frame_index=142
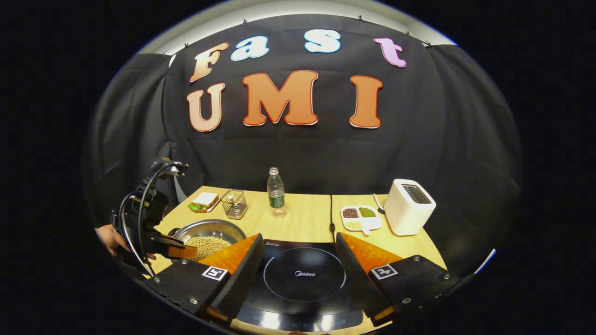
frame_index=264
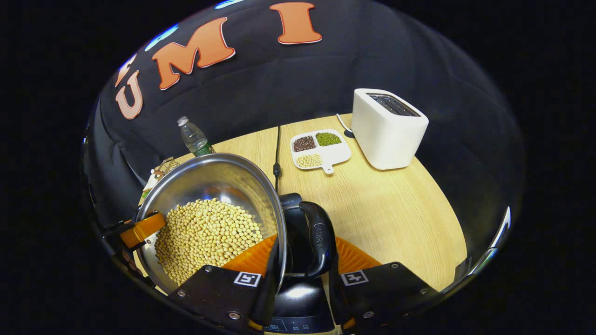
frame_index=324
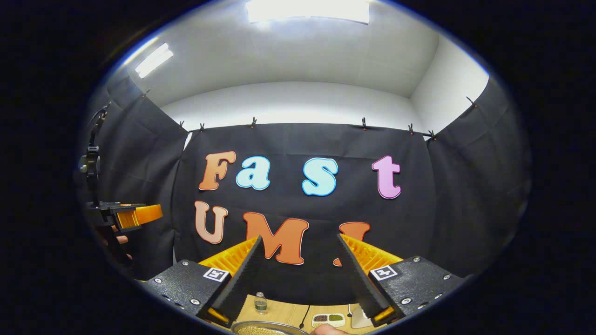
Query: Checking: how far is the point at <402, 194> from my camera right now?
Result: 20.0 inches
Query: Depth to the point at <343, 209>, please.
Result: 20.0 inches
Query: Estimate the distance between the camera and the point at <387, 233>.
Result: 18.0 inches
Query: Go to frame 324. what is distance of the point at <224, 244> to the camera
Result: 19.7 inches
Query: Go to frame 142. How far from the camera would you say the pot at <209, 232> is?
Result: 15.5 inches
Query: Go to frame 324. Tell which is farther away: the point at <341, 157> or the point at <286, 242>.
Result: the point at <341, 157>
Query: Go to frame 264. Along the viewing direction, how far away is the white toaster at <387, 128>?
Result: 8.8 inches
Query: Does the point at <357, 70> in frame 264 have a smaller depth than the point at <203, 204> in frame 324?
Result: yes
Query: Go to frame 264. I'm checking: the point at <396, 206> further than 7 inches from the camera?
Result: yes
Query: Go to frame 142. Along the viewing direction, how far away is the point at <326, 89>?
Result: 19.2 inches
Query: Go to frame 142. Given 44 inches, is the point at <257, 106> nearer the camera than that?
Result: yes
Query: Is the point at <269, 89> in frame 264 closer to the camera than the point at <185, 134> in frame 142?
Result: yes
